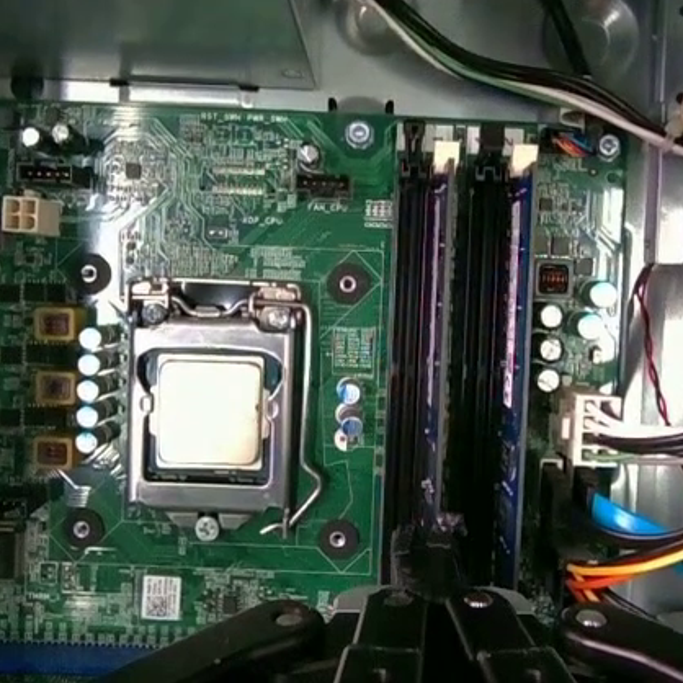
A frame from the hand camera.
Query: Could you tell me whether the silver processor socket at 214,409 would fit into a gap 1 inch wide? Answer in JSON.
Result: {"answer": false}
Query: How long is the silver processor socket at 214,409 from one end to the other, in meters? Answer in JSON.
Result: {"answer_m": 0.071}
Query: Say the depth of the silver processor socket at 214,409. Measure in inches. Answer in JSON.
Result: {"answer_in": 7.2}
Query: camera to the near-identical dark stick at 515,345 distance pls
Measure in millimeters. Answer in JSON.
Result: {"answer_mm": 169}
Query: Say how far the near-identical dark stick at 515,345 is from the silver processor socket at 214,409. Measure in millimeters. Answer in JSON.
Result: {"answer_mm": 86}
